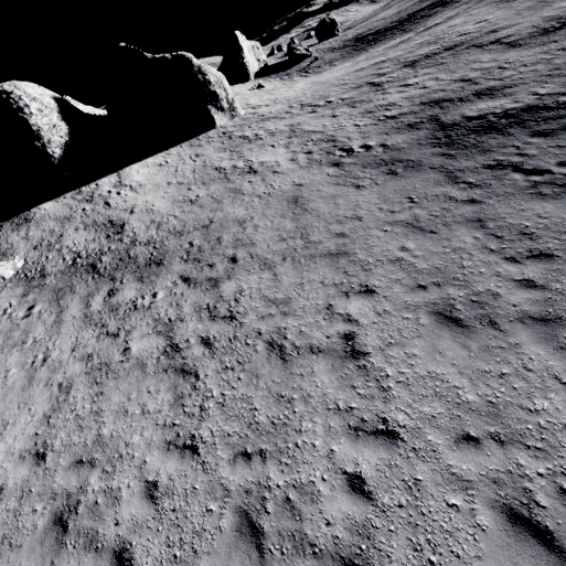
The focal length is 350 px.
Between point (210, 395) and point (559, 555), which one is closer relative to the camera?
point (559, 555)

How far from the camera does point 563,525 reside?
15.0 feet

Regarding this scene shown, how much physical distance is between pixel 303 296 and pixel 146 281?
7091mm

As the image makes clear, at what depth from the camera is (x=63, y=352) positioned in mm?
11690

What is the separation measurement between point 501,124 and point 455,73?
9.30 m

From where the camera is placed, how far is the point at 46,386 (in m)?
10.5

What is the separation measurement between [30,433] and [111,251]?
32.1 feet

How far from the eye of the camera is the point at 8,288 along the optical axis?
16.3 m

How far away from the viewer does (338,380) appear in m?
7.62

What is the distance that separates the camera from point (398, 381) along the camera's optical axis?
712 centimetres

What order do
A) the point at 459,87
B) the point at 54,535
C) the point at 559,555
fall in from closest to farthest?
the point at 559,555, the point at 54,535, the point at 459,87

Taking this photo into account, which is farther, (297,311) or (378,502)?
(297,311)

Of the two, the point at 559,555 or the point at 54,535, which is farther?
the point at 54,535

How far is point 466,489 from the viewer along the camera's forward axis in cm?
526

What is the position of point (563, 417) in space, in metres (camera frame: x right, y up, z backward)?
(4.50, -2.17, -5.59)

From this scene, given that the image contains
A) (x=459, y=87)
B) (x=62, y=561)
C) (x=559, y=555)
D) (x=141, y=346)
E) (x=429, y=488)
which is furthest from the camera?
(x=459, y=87)

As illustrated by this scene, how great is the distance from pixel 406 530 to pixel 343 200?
11.4 meters

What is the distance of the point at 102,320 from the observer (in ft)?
41.5

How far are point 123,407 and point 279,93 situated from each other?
126 ft

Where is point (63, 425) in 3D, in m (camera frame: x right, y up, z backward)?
(-5.75, -3.74, -9.05)

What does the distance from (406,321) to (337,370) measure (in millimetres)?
2049

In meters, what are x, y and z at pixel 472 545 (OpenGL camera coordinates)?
(2.62, -3.63, -4.71)

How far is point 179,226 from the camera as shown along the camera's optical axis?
1723 centimetres
